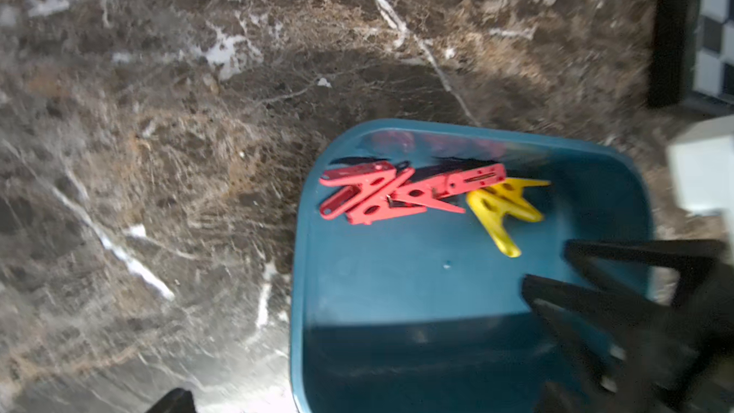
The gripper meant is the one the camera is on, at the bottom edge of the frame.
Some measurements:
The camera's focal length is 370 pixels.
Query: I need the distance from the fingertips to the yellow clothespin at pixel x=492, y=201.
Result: Approx. 206 millimetres
